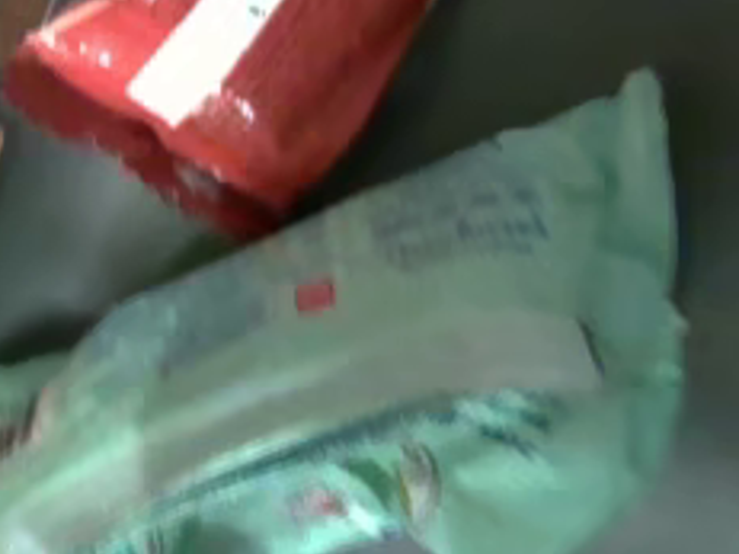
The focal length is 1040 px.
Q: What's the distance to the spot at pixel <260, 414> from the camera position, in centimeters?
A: Looks like 13.1 cm.
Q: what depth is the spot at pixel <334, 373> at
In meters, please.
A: 0.130 m.
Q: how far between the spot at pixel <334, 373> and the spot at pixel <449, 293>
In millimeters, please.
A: Straight line: 17 mm.
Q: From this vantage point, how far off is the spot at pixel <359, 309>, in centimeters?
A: Estimated at 13.3 cm.
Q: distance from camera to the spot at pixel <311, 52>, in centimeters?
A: 14.9 cm, roughly.
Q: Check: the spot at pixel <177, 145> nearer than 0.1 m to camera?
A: No
